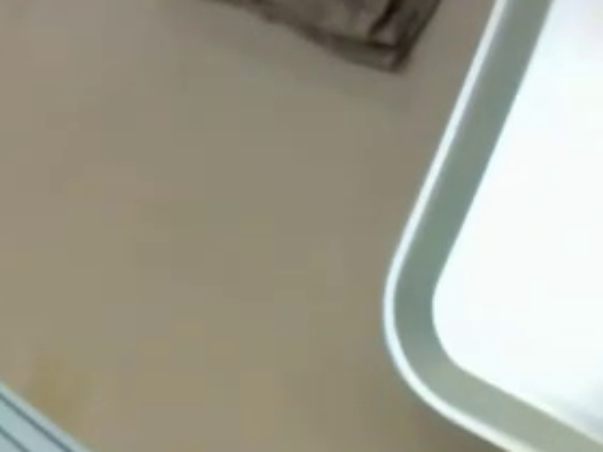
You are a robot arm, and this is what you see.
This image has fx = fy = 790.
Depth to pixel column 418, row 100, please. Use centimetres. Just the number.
35.1

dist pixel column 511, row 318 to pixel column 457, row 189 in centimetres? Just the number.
6.0

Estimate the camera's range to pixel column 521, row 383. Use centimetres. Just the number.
32.6

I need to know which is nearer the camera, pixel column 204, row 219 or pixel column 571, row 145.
pixel column 571, row 145

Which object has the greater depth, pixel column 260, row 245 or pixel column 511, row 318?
pixel column 260, row 245

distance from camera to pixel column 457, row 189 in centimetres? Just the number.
32.8

